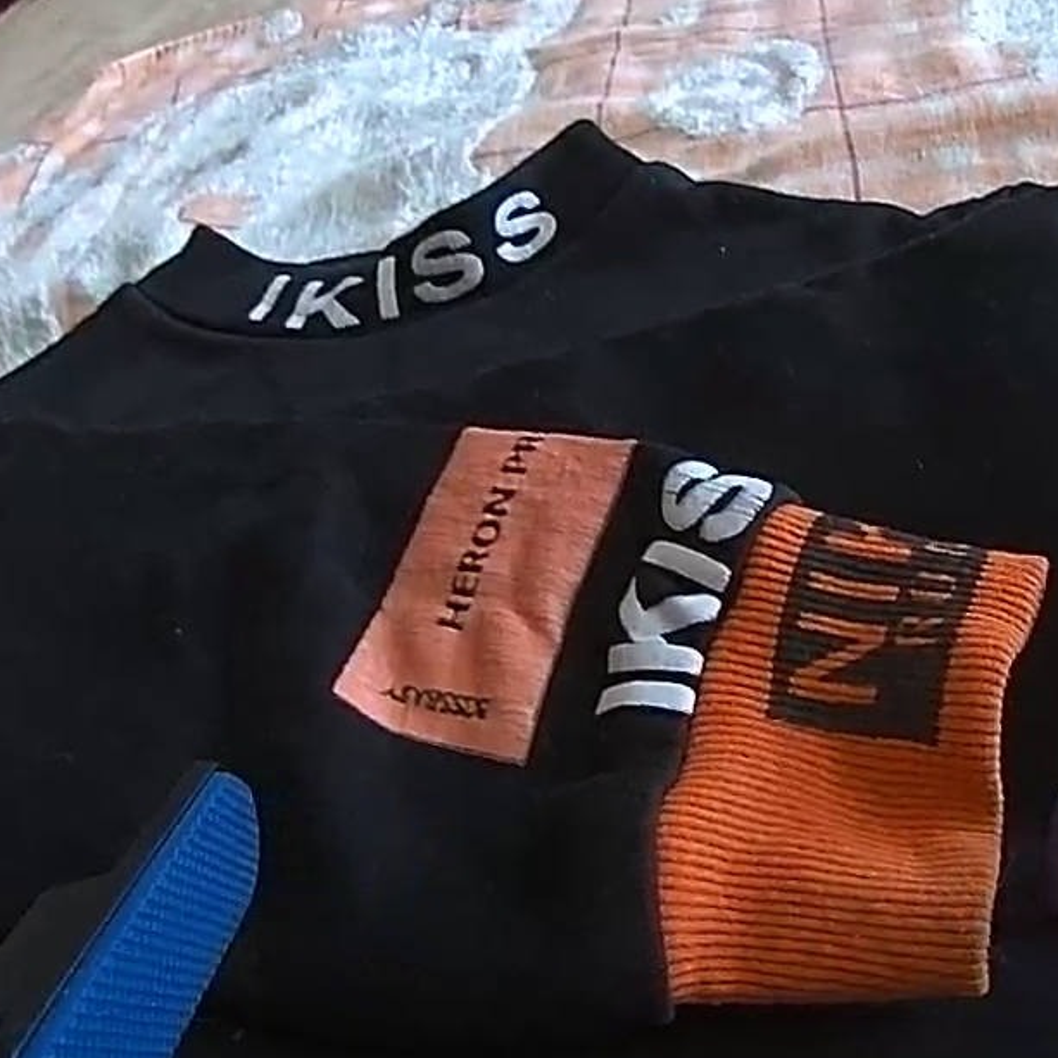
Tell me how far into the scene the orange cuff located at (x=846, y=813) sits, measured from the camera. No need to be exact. 6 in
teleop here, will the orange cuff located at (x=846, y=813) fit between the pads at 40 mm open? No
